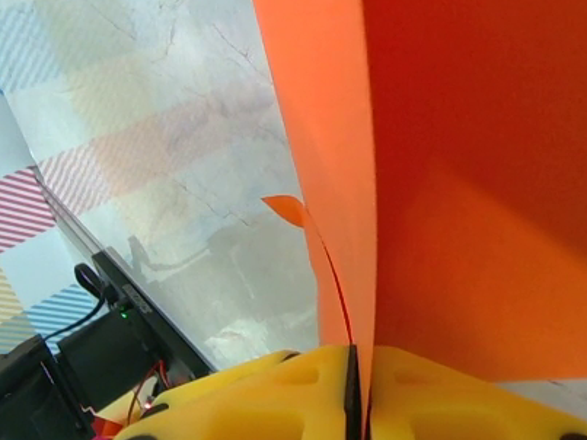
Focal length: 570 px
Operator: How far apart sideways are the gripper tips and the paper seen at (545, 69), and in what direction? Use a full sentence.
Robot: The horizontal offset in the image from the tool tip to the paper seen at (545, 69) is 0.024 meters right.
